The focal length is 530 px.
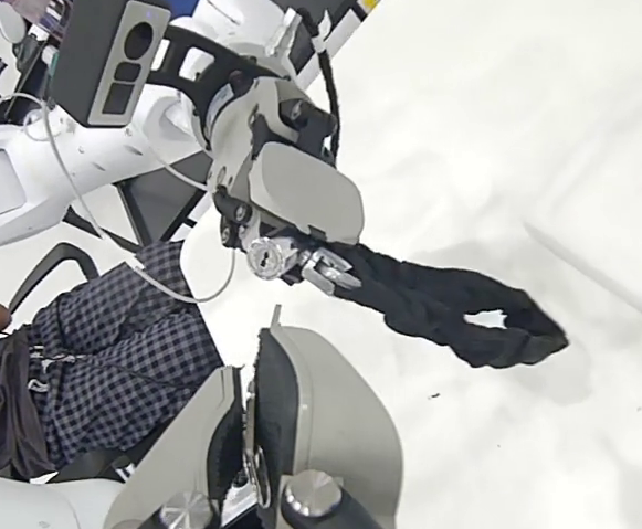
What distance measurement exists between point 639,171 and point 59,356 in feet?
3.208

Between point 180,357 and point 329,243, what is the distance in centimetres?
71.1

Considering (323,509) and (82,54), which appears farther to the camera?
(82,54)

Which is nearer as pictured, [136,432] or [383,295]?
[383,295]

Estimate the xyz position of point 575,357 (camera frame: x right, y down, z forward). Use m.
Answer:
(0.217, 0.079, 0.462)

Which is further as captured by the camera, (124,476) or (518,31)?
(124,476)

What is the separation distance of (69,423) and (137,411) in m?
0.150

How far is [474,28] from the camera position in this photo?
0.652 m

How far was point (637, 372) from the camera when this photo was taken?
43.1 centimetres

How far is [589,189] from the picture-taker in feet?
1.569

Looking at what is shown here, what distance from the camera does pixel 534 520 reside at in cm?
42.5

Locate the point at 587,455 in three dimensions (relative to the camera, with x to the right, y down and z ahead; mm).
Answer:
(218, 155, 425)

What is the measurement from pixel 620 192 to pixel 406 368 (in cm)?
24.4

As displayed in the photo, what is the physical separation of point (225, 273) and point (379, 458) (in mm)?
691

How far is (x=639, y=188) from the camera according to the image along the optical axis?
0.457 m

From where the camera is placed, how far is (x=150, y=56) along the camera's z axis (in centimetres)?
27.9

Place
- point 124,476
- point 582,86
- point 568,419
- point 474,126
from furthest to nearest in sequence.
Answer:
point 124,476, point 474,126, point 582,86, point 568,419

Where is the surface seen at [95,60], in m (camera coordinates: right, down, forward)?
(-0.108, -0.097, 0.259)

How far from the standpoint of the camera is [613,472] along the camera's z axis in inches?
16.13

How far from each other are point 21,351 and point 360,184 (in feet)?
2.528

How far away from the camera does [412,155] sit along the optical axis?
2.121 feet

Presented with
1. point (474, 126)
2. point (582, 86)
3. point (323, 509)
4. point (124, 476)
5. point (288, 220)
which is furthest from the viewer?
point (124, 476)

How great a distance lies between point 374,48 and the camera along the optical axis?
746mm
